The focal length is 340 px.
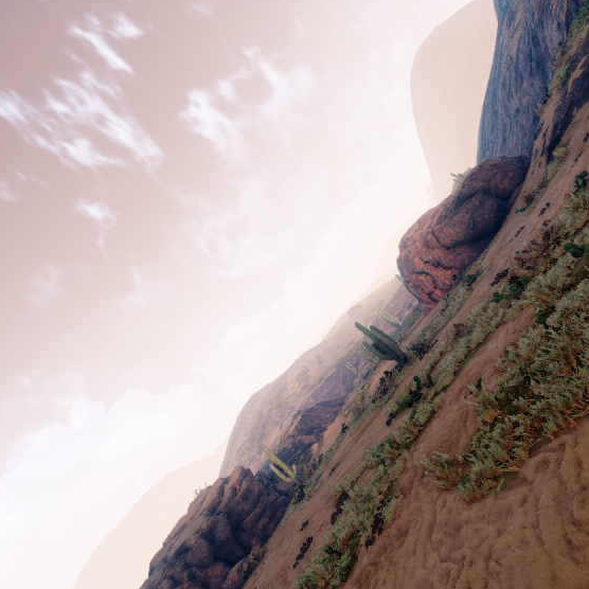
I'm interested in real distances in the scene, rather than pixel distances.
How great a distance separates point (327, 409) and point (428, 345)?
2682cm

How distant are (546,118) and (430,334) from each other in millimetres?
12252

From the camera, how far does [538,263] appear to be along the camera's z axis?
23.5 feet

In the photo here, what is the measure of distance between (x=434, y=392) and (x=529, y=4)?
130ft

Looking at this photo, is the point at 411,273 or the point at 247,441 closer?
the point at 411,273

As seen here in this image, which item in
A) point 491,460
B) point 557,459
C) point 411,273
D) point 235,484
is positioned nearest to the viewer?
point 557,459

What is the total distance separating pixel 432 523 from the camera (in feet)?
13.7

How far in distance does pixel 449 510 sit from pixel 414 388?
671cm

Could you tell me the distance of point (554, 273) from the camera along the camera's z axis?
19.7ft

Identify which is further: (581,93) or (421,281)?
(421,281)

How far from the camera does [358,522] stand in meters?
6.41

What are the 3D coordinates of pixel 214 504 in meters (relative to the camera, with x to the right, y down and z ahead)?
(-4.93, 13.04, 21.19)

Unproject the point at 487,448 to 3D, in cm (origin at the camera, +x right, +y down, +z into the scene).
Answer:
(226, 179, 397)

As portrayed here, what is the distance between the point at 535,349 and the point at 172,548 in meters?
22.8

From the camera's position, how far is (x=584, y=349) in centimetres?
349

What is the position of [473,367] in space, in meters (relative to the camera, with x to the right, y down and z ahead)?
(3.66, 1.48, 6.93)

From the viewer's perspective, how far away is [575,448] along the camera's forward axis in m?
2.84

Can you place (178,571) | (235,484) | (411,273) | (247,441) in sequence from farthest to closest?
(247,441), (411,273), (235,484), (178,571)

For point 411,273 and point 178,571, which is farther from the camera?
point 411,273

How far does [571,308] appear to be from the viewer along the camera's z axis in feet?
14.8

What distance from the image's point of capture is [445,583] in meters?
3.20

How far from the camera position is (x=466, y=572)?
9.88 feet

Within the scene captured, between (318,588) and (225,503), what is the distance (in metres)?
16.7
